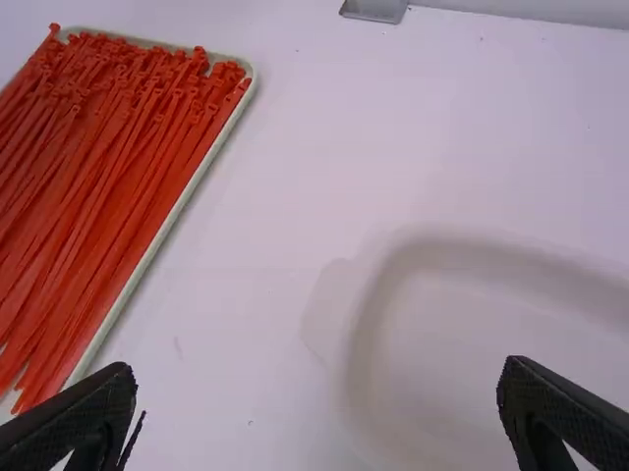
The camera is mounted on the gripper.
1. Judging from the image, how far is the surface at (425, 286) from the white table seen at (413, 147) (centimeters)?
11.6
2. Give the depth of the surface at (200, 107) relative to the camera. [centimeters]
33.8
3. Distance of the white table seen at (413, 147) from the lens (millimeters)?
307
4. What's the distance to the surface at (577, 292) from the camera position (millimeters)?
227
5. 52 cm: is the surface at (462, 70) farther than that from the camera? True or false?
False.
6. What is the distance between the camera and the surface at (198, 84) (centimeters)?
35.3
